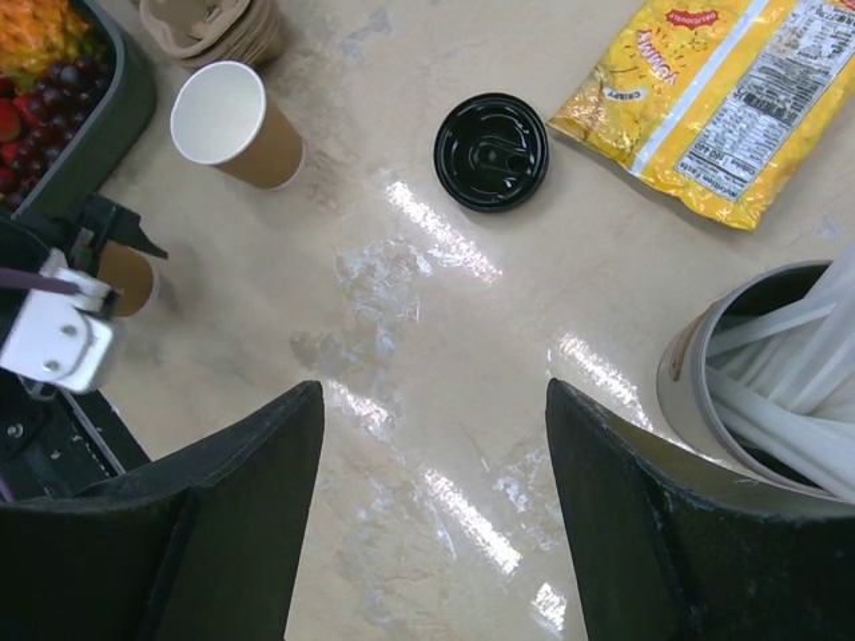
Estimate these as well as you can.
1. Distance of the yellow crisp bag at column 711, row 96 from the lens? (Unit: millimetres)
Approx. 378 mm
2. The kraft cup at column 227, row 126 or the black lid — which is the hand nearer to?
The black lid
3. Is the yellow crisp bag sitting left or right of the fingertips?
Right
